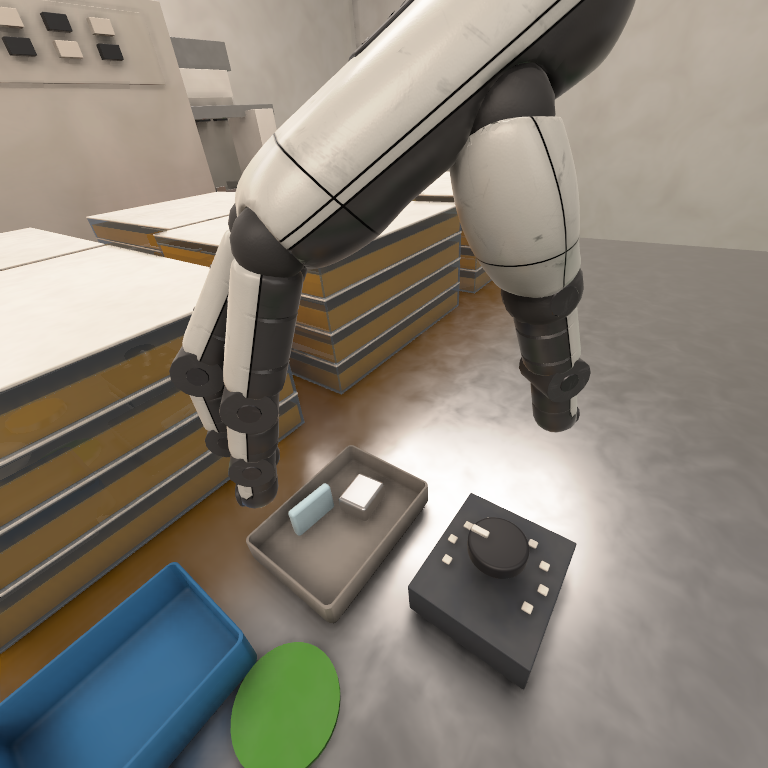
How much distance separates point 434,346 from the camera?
978mm

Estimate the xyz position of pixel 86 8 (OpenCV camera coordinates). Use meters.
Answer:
(-1.207, -1.524, 1.524)

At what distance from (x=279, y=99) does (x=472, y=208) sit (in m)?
4.74

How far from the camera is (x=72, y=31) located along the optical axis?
149.3 cm

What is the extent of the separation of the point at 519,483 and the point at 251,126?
272.0 cm

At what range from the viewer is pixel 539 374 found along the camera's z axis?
179 mm

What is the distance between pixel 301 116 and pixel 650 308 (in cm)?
123.3

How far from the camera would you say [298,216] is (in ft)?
0.35

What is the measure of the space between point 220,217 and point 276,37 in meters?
3.74

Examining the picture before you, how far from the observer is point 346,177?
10.4 cm

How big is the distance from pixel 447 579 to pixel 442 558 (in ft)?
0.08

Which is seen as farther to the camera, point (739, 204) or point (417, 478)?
point (739, 204)

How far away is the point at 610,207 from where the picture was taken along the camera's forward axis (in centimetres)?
363.7

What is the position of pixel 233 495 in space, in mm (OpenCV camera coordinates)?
(-249, 184, 621)

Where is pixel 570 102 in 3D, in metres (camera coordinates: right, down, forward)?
(1.703, -2.571, 3.431)

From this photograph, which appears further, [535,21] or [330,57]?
[330,57]

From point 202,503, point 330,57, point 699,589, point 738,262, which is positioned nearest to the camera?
point 699,589

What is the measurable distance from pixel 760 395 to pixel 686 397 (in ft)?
0.43

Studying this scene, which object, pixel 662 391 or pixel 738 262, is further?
pixel 738 262

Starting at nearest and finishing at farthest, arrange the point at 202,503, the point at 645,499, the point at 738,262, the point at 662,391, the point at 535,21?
the point at 535,21 → the point at 645,499 → the point at 202,503 → the point at 662,391 → the point at 738,262

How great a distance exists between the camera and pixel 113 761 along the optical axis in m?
0.36

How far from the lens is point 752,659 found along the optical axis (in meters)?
0.39

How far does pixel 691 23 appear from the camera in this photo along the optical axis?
279.3 cm
